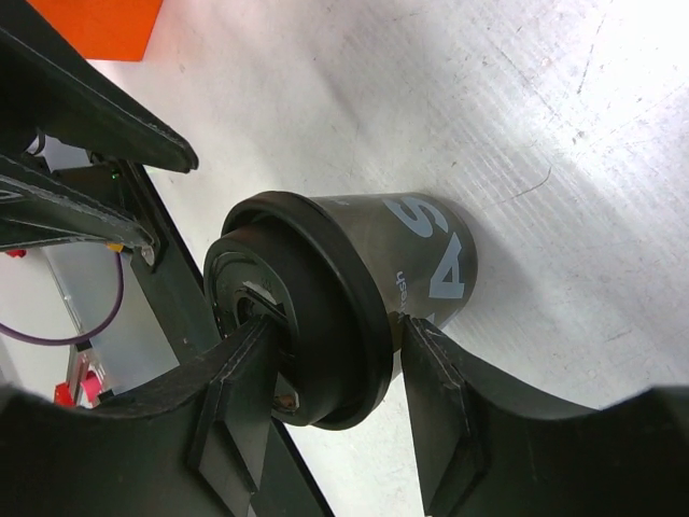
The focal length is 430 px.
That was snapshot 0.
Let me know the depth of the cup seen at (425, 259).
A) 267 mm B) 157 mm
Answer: B)
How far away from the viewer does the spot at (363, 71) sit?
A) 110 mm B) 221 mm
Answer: B)
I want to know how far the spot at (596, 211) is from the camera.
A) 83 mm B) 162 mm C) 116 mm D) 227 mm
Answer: B)
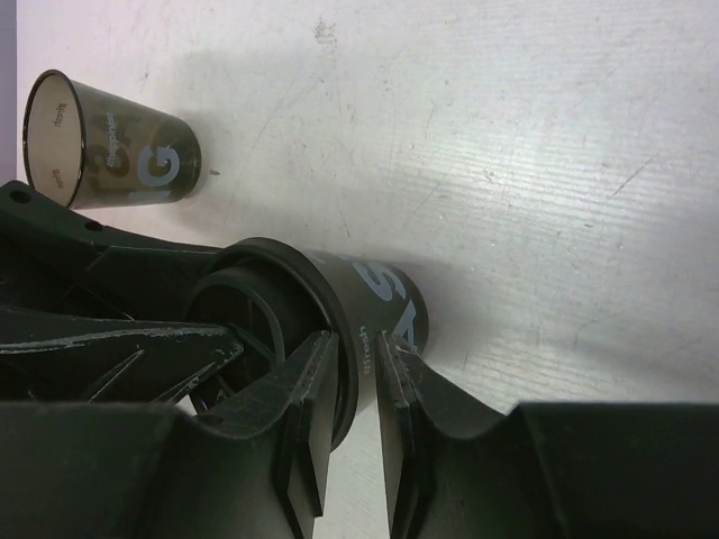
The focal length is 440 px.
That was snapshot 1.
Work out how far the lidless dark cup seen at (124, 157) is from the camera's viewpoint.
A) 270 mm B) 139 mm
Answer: A)
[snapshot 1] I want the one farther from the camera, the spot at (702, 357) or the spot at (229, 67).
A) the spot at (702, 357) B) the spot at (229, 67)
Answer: B)
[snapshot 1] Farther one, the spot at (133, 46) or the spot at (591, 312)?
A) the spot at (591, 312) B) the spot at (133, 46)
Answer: B)
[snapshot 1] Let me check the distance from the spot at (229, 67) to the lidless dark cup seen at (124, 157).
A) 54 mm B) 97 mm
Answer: B)
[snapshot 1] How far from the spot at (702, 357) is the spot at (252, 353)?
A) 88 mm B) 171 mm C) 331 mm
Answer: B)
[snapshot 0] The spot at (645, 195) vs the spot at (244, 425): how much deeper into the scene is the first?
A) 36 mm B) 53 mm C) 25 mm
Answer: B)
